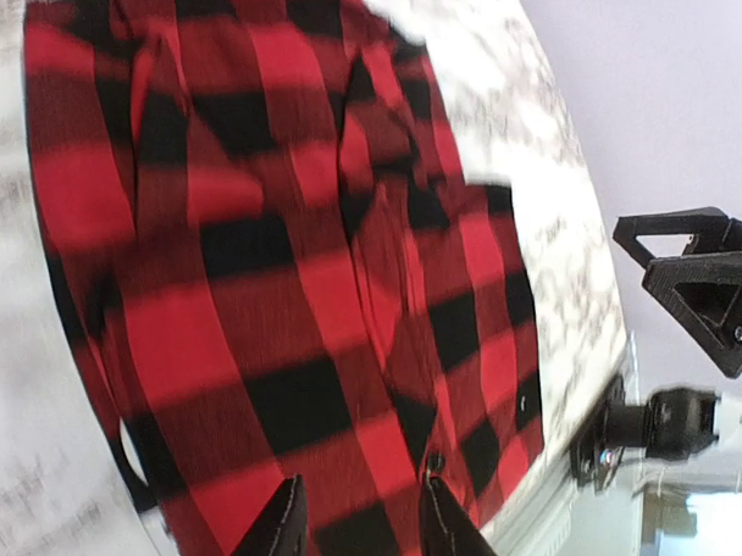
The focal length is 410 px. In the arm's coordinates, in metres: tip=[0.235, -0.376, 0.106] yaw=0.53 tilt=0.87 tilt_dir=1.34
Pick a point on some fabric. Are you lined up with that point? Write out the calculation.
Fabric: pixel (293, 298)
Going straight down, the gripper lands at: (240, 440)
Offset right in the picture ~ 0.022 m
Offset up in the picture ~ 0.059 m
Picture right, in the arm's axes = (cos(yaw), sin(yaw)) = (cos(0.53), sin(0.53)) = (0.863, 0.506)
Picture up, in the arm's axes = (-sin(yaw), cos(yaw)) = (-0.506, 0.863)
Move = offset right * picture right + offset up * picture up = 0.022 * (0.863, 0.506) + 0.059 * (-0.506, 0.863) = (-0.011, 0.062) m
New position = tip + move = (0.235, -0.376) + (-0.011, 0.062) = (0.224, -0.314) m
Length of the move = sqrt((-0.011)**2 + 0.062**2) = 0.063 m
Lined up (within 0.02 m)? 0.063 >= 0.02, so no
